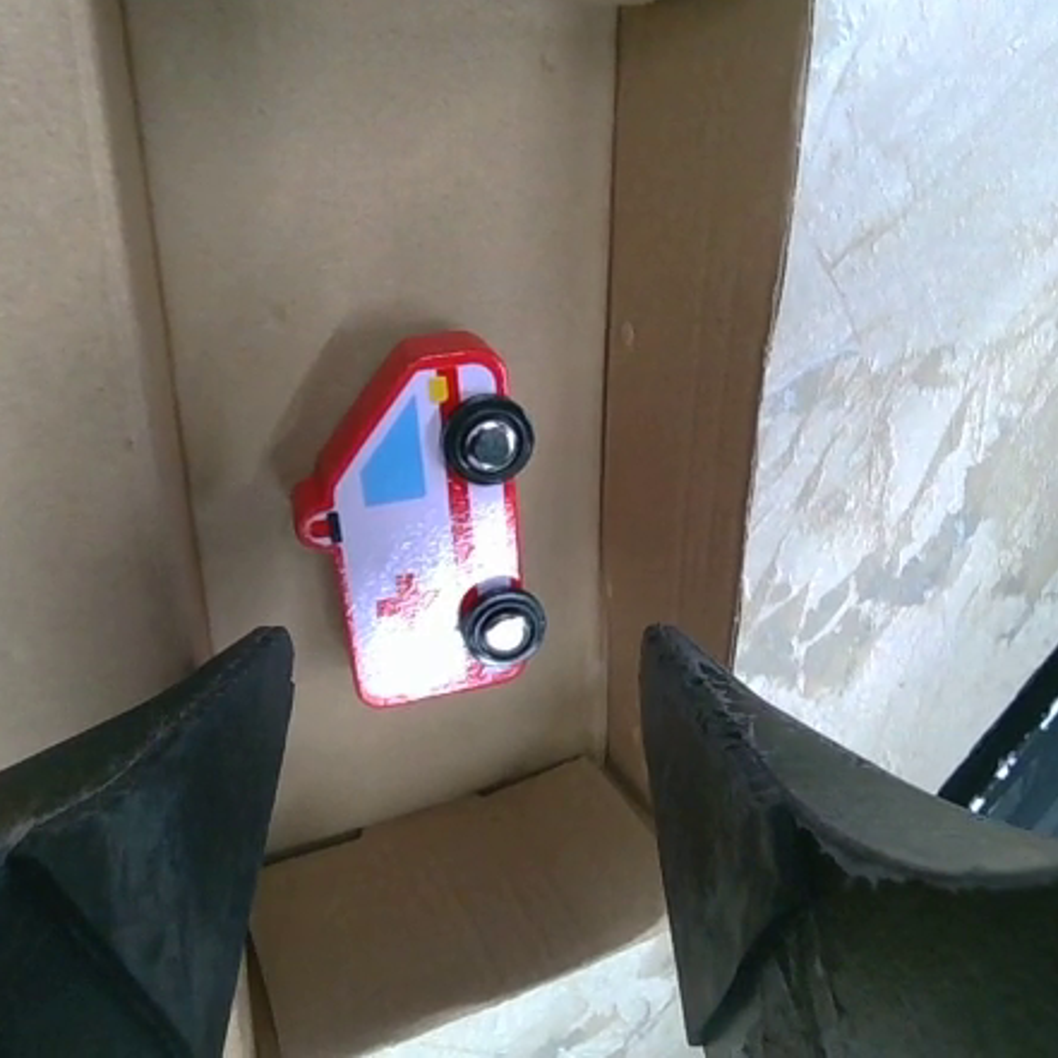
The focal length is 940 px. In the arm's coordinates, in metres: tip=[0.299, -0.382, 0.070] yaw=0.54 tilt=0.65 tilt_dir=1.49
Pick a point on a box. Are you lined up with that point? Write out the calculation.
Box: at (92, 241)
Where the gripper would land if lowered vertically: (408, 578)
Error right in the image ≈ -0.047 m
Error up in the image ≈ 0.063 m
Image right, in the arm's axes = (cos(yaw), sin(yaw)) = (cos(0.54), sin(0.54)) = (0.858, 0.514)
Image up, in the arm's axes = (-sin(yaw), cos(yaw)) = (-0.514, 0.858)
Move = error right · image right + error up · image up = -0.047 · (0.858, 0.514) + 0.063 · (-0.514, 0.858) = (-0.073, 0.030) m
Goal = tip + move = (0.299, -0.382) + (-0.073, 0.030) = (0.226, -0.352) m
Distance to move = √((-0.073)² + 0.030²) = 0.079 m
Lined up (within 0.02 m)? 0.079 ≥ 0.02, so no
